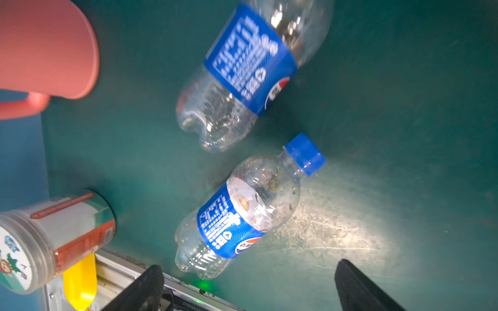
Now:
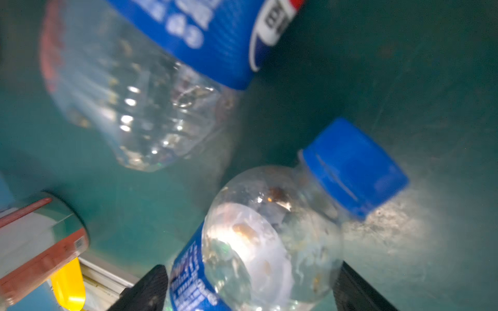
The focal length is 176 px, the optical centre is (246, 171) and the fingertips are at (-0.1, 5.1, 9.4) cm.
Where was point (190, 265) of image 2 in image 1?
[220, 208]
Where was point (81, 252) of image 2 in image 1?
[107, 242]
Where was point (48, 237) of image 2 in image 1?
[92, 222]
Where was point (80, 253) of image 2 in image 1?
[105, 243]
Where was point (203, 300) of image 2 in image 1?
[231, 224]
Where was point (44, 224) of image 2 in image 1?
[89, 212]
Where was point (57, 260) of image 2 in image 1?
[93, 244]
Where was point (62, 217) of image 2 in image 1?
[101, 208]
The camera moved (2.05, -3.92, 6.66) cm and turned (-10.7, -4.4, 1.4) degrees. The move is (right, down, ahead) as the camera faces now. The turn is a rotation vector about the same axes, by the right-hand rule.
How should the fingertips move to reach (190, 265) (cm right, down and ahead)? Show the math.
Match in image 1: (220, 208)
Lens distortion: small
With the camera's turn undone = (220, 208) rotated by (10.7, 4.4, -1.4) degrees = (235, 175)
Shift in y = 175 − 265 = -90 px
Pixels from centre = 175 − 171 = 4 px
Depth = (focal length × move down − pixels from centre × move ahead) / shift = (176 × (-3.92) − 4 × 6.66) / (-90) = (-689.92 − 26.64) / (-90) = -716.56 / (-90) = 8.0 cm
Right of the camera ≈ -2.5 cm
Down from the camera ≈ 4.0 cm
Offset = (right, down, depth) − fingertips = (-2.5, 4.0, 8.0) − (-0.1, 5.1, 9.4) = (-2.4, -1.1, -1.4) cm
Between the fingers? maybe
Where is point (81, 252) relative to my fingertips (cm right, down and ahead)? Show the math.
Match in image 1: (107, 242)
Lens distortion: small
With the camera's turn undone = (107, 242) rotated by (10.7, 4.4, -1.4) degrees = (136, 206)
Shift in x = 136 − 81 = 55 px
Pixels from centre = 136 − 246 = -110 px
Depth = (focal length × move right − pixels from centre × move ahead) / shift = (176 × 2.05 − (-110) × 6.66) / 55 = (360.8 − (-732.6)) / 55 = 1093.4 / 55 = 19.9 cm
Right of the camera ≈ -18.6 cm
Down from the camera ≈ 8.4 cm
Offset = (right, down, depth) − fingertips = (-18.6, 8.4, 19.9) − (-0.1, 5.1, 9.4) = (-18.5, 3.3, 10.5) cm
Between the fingers? no
